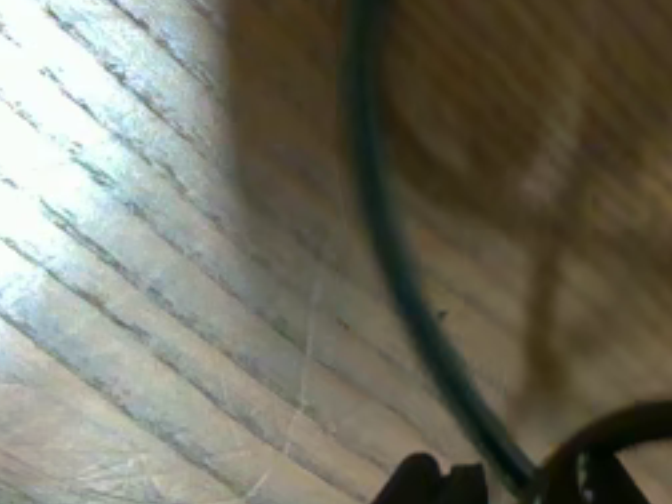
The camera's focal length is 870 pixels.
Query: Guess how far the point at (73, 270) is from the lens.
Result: 0.124 meters.
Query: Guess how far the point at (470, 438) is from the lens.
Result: 0.142 meters.
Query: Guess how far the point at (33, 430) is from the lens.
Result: 0.135 meters.
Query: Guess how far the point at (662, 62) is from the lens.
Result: 0.115 meters.
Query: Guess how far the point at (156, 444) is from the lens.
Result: 0.138 meters.
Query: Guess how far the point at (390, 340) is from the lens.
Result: 0.132 meters.
